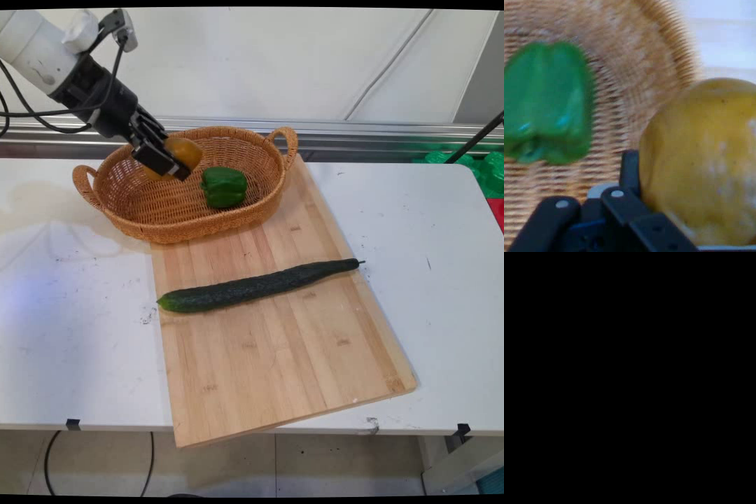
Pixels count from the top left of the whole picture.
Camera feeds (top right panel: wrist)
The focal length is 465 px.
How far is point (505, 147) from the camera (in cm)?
31.4
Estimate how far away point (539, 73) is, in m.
0.314
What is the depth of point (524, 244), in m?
0.112
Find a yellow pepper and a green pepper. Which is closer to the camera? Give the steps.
Yellow pepper: pixel (720, 157), depth ≈ 13.8 cm
Green pepper: pixel (543, 103), depth ≈ 30.5 cm
Comparison: 13.8 < 30.5
Answer: yellow pepper
